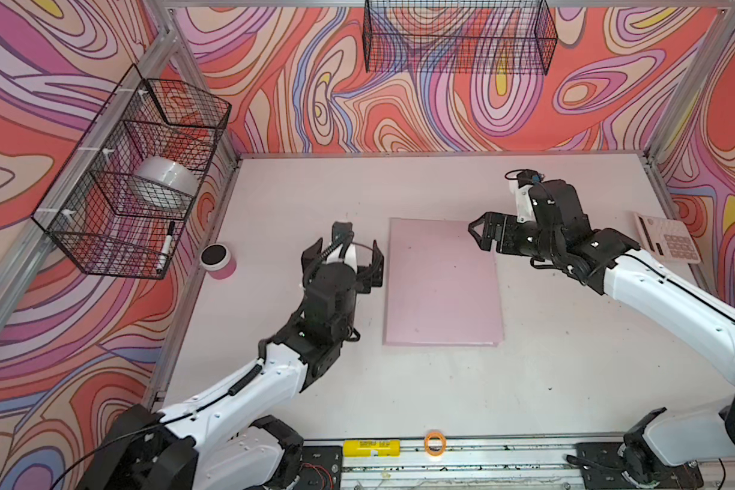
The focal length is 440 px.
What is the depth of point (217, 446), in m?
0.473
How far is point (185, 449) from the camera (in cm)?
41.8
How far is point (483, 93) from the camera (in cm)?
114.2
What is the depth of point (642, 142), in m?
1.277
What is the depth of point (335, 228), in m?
0.699
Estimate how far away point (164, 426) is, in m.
0.436
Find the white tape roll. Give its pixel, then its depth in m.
(158, 169), 0.765 m
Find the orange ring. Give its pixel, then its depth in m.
(433, 434), 0.779 m
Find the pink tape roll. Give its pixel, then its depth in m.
(215, 257), 0.956 m
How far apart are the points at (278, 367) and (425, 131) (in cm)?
80.4
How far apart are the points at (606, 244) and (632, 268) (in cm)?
6.3
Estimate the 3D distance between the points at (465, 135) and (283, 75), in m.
0.504
